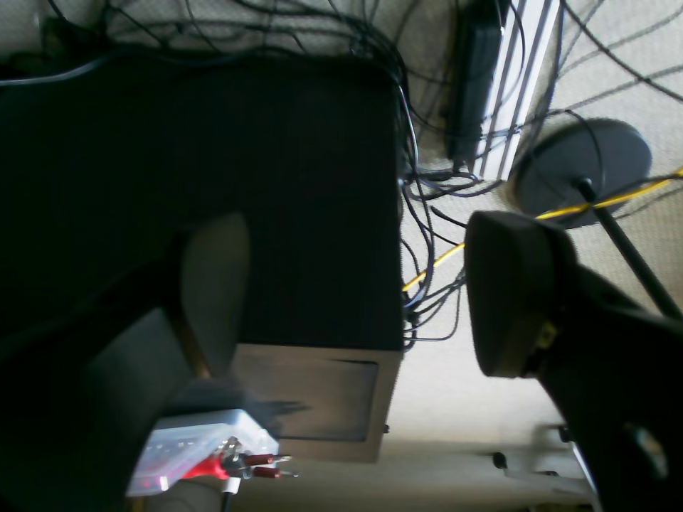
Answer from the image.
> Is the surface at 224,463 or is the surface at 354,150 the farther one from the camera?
Between the surface at 224,463 and the surface at 354,150, the more distant from the lens is the surface at 354,150.
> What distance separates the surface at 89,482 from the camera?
The surface at 89,482 has a depth from the camera of 6.6 centimeters.
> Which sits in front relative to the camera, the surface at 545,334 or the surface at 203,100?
Comparing the surface at 545,334 with the surface at 203,100, the nearer to the camera is the surface at 545,334.
